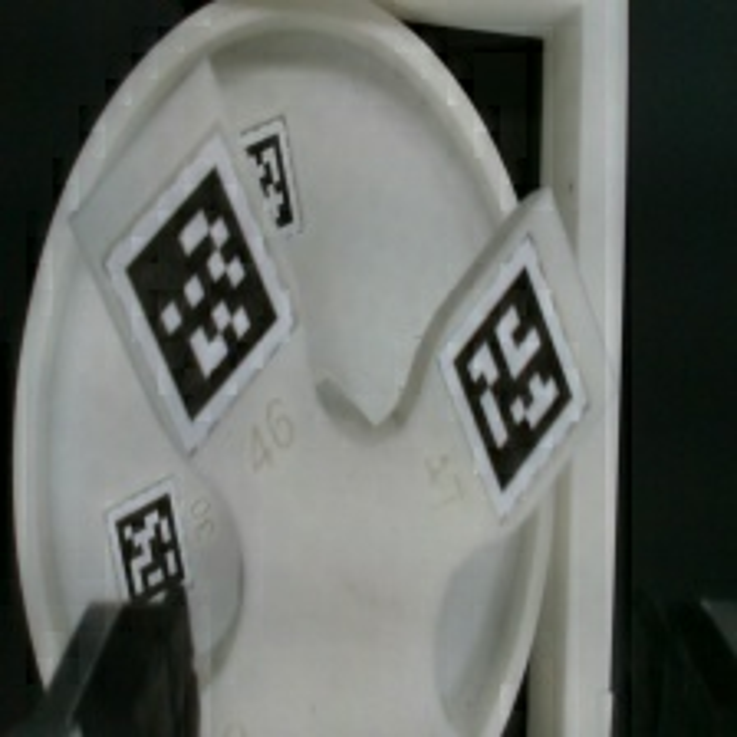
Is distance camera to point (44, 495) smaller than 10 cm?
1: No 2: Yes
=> 1
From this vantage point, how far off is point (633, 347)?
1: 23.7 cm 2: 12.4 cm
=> 1
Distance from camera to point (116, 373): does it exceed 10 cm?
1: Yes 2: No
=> 1
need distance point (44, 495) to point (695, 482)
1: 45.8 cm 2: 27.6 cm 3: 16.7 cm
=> 2
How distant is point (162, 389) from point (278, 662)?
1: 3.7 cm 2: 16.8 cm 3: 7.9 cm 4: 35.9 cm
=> 1
